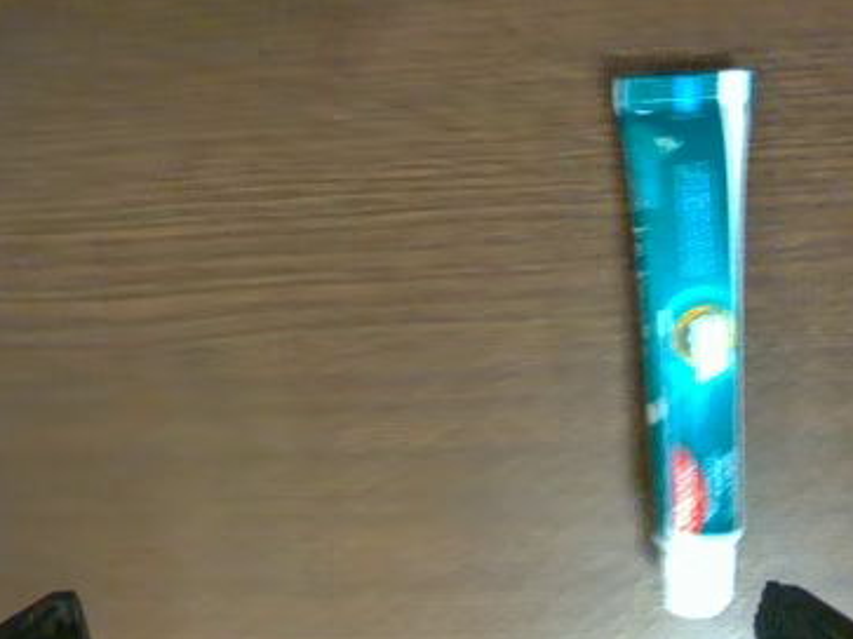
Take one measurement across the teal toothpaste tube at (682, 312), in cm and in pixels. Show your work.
Physical size ~ 14.9 cm
Opposite edges: (682, 76), (682, 614)
Size in the image = 614 - 76 = 538 px
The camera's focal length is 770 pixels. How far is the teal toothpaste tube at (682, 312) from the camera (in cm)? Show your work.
Distance from the camera = focal length * physical size / size in the image = 770 * 14.9 / 538 = 21.3 cm
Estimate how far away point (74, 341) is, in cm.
23.9
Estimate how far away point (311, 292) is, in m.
0.229
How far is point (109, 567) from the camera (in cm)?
24.8
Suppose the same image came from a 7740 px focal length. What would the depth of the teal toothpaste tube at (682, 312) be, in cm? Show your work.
Distance from the camera = focal length * physical size / size in the image = 7740 * 14.9 / 538 = 214.4 cm
